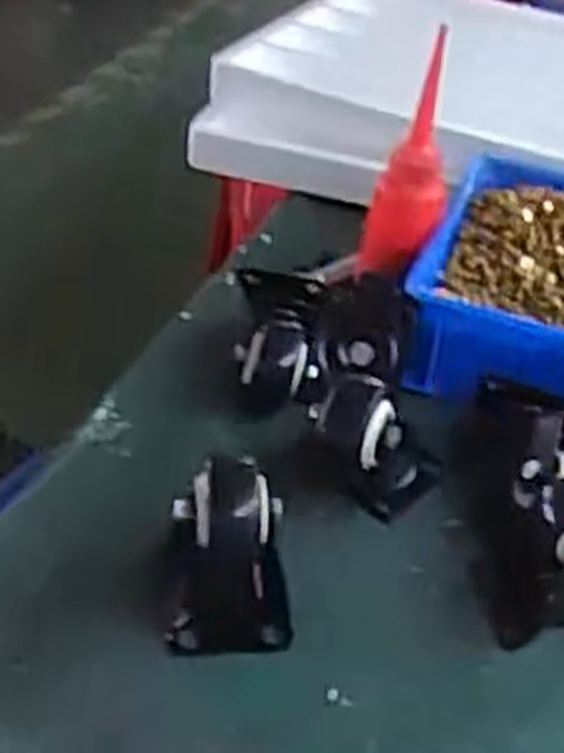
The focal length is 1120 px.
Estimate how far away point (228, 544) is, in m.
0.44
